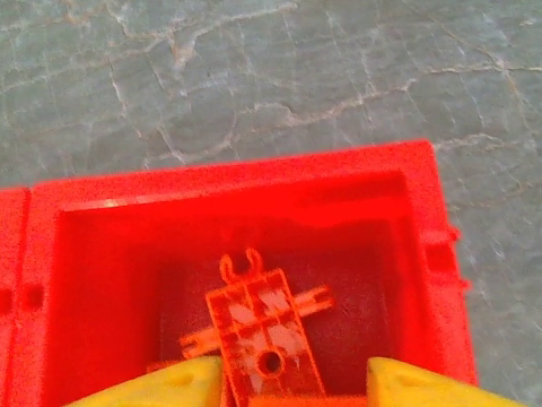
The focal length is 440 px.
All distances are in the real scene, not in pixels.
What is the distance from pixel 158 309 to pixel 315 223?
0.083m

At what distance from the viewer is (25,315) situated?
123 millimetres

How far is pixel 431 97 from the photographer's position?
21.6 cm

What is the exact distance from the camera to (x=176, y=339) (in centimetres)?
19.1

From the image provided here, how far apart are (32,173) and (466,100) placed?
22.2 cm

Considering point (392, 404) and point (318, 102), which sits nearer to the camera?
point (392, 404)

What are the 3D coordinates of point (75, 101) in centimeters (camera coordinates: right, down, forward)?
(-10.5, -5.5, 24.4)

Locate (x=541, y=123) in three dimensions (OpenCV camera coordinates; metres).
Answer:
(0.129, -0.038, 0.203)

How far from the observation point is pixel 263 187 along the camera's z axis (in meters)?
0.129

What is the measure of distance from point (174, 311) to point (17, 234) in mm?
80

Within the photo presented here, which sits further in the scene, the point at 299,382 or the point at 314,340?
the point at 314,340

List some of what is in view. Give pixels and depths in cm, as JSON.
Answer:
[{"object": "orange bin", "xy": [436, 252], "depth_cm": 11.4}]

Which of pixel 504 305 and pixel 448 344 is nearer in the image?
pixel 448 344

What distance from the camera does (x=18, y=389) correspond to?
11.6cm

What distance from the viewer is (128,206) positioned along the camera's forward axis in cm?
13.1

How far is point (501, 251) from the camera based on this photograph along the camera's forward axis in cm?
18.6

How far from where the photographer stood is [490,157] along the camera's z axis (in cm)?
20.1

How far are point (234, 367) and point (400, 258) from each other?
73 millimetres
